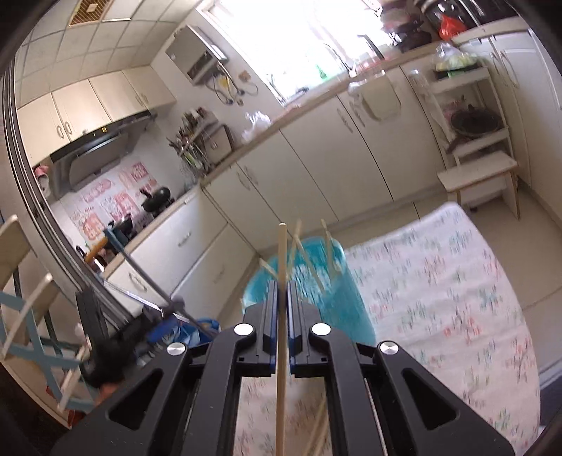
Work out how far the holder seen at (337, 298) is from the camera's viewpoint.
19 cm
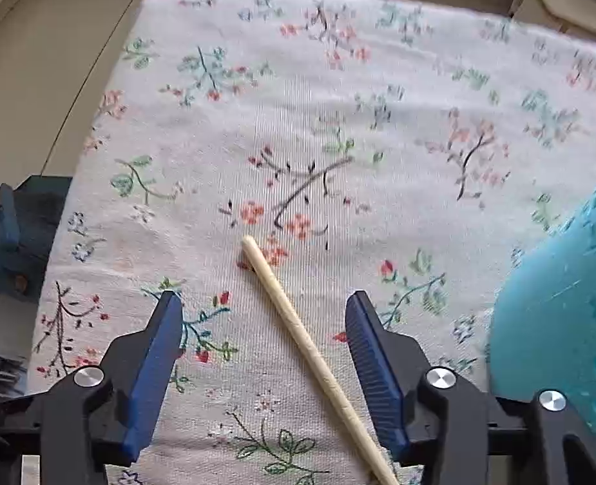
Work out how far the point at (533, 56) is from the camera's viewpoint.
23 cm
